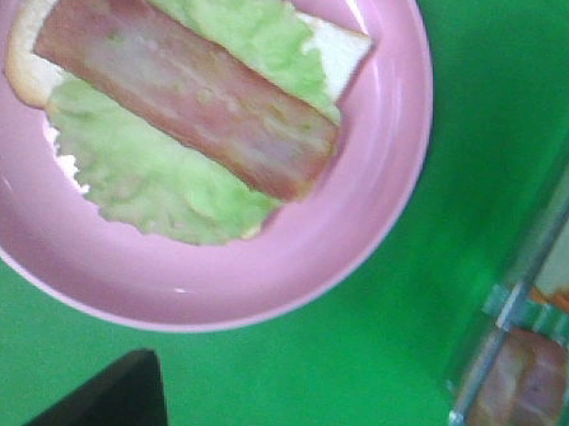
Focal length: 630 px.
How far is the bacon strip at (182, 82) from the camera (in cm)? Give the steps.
Real size ≈ 12.5 cm
Edge pixels: (56, 5), (323, 169)
Size in the image = √((323 - 56)² + (169 - 5)²) = 313 px
Depth = focal length · real size / size in the image = 630 · 12.5 / 313 = 25.2 cm
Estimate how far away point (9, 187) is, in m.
0.27
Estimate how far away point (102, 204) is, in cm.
27.0
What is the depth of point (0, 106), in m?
0.27
